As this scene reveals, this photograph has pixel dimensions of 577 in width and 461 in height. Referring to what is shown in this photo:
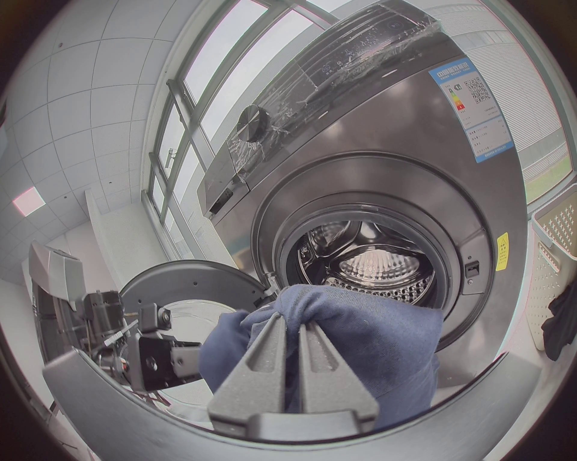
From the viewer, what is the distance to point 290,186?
234mm

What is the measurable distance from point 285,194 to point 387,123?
0.559ft

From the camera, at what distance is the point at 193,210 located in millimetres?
2057

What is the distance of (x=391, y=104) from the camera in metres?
0.12

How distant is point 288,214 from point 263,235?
0.08 metres

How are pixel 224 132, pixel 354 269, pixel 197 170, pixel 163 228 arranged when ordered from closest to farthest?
pixel 354 269 < pixel 224 132 < pixel 197 170 < pixel 163 228

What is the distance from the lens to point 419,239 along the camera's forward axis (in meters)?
0.16

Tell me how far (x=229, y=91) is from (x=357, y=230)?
5.029 ft

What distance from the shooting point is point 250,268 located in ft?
1.28

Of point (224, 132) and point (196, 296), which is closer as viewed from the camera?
point (196, 296)

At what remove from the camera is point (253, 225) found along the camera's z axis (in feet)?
1.03

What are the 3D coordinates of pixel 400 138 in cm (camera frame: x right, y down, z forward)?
(12.0, -9.9, 13.0)

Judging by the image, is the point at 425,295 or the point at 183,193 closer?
the point at 425,295

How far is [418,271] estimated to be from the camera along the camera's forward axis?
1.312 ft

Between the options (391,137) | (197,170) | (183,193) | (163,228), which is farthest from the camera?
(163,228)

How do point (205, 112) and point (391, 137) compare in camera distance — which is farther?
point (205, 112)

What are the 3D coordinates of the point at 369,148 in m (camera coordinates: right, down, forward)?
(0.092, -0.094, 0.153)

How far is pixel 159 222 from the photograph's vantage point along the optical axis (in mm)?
3066

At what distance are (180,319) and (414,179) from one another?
1.448ft

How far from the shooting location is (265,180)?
0.815 feet

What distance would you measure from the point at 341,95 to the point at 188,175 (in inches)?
88.20

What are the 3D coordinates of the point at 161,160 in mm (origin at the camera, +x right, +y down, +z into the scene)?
(-2262, -1239, 2143)

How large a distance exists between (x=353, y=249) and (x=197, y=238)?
2.53 m
